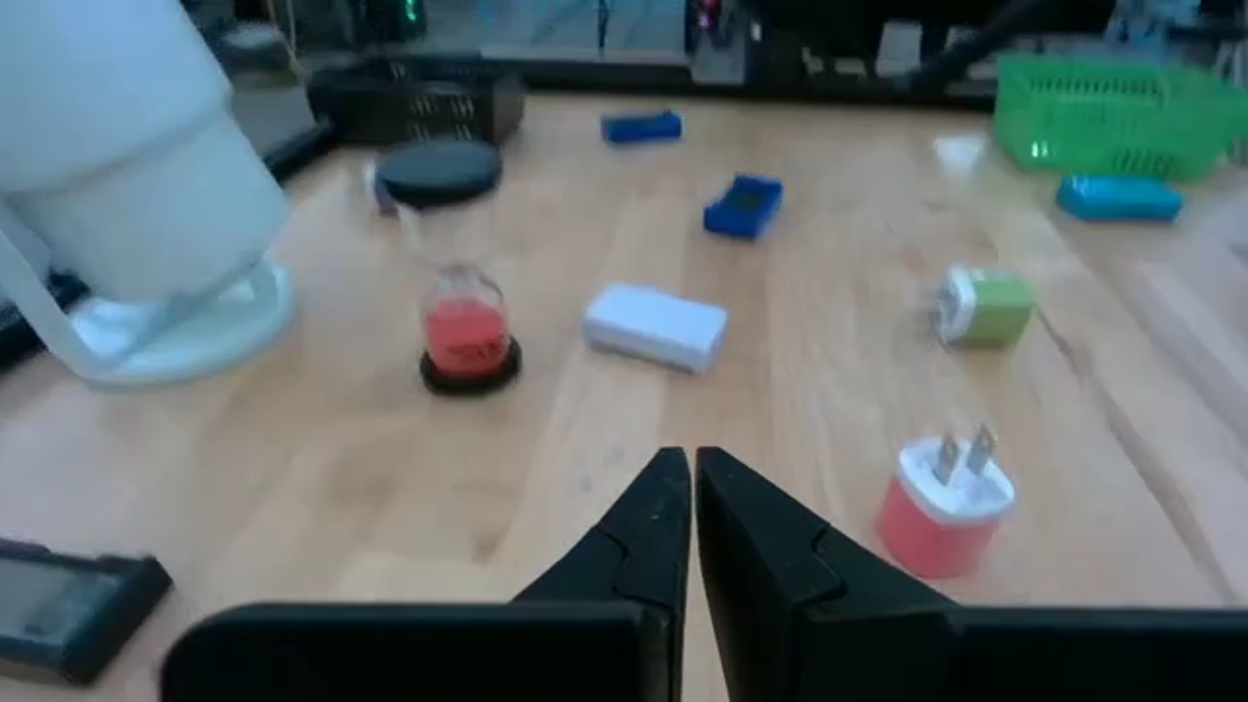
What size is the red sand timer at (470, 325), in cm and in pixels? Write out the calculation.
Real size ~ 5.4 cm
Opposite edges: (470, 266), (470, 392)
Apparent size = 392 - 266 = 126 px
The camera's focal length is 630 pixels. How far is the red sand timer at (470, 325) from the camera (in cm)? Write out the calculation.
Distance = focal length * real size / apparent size = 630 * 5.4 / 126 = 27.0 cm
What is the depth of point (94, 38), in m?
0.216
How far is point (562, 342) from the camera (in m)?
0.306
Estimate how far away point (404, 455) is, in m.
0.247
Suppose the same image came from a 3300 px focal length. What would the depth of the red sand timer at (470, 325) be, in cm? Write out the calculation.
Distance = focal length * real size / apparent size = 3300 * 5.4 / 126 = 141.4 cm
